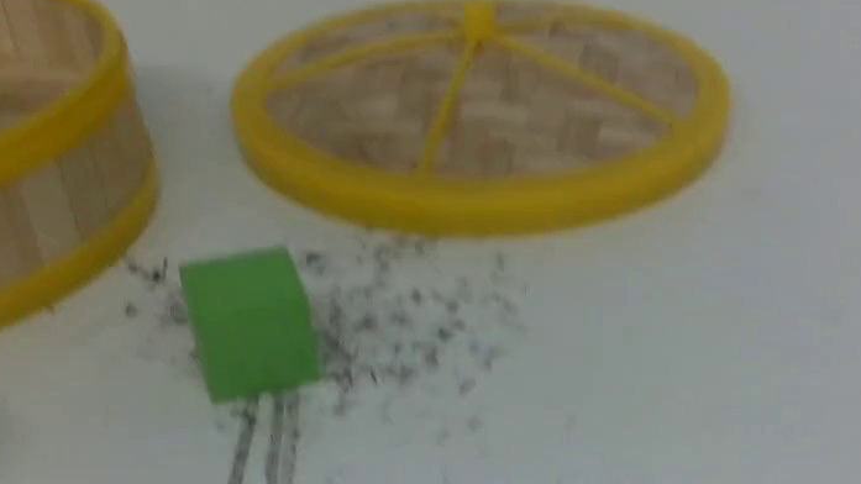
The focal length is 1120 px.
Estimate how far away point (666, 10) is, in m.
0.628
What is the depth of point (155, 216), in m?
0.464
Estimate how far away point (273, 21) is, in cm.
63.2
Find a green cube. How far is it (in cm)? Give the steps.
Position in the image: (243, 293)
Endpoints: (237, 256), (265, 393)
Span in pixels = √((265 − 237)² + (393 − 256)²) = 140 px
True span ≈ 4.6 cm
Distance = focal length × true span / span in pixels = 1120 × 4.6 / 140 = 36.8 cm
